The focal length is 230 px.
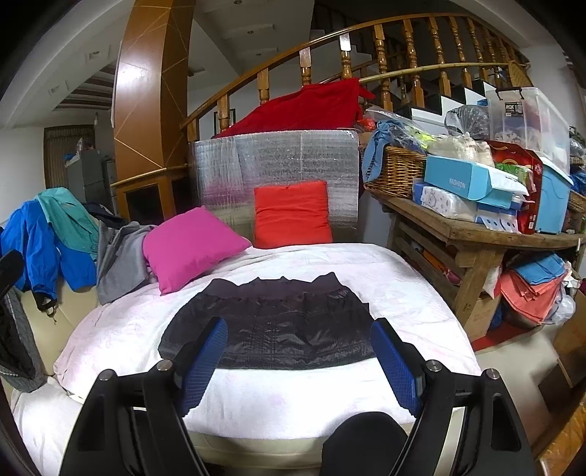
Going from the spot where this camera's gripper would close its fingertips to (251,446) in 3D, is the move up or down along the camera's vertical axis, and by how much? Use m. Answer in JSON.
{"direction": "down", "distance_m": 0.305}

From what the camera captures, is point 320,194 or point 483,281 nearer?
point 483,281

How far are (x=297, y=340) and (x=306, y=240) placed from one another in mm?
697

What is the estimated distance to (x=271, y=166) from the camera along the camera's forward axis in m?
1.183

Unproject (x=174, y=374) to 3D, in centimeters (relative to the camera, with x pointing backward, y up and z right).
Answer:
(-6.7, -4.4, -4.6)

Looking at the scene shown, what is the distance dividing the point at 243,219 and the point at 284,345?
1.024m

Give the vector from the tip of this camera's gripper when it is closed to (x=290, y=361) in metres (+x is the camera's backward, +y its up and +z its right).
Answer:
(-0.288, -0.173, -0.014)

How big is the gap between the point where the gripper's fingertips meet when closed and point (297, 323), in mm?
370

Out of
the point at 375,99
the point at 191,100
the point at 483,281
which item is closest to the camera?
the point at 483,281

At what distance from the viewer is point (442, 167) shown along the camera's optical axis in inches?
23.53

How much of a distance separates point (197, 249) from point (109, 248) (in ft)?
1.387

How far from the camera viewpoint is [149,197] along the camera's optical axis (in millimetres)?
1024

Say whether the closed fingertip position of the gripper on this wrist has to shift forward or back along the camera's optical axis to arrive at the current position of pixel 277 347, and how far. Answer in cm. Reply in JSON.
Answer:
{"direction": "forward", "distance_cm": 30.2}

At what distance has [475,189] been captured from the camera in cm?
46.7

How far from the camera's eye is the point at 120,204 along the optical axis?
1.013m

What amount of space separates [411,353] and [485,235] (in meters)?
0.675

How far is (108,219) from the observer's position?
83.7cm

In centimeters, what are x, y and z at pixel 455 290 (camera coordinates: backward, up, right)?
(-75.7, -13.5, 65.7)

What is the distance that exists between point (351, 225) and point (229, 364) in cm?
108.6

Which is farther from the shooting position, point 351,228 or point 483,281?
point 351,228

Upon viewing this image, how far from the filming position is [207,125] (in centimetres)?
331.5

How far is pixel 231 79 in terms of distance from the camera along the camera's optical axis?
3218 millimetres

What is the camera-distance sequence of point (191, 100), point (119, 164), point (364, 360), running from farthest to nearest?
1. point (191, 100)
2. point (119, 164)
3. point (364, 360)

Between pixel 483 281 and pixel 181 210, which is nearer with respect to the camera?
pixel 483 281

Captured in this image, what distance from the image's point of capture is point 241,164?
45.93 inches

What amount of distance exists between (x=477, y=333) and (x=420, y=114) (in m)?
1.315

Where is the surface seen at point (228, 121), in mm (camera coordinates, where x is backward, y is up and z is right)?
(-1115, 809, -405)
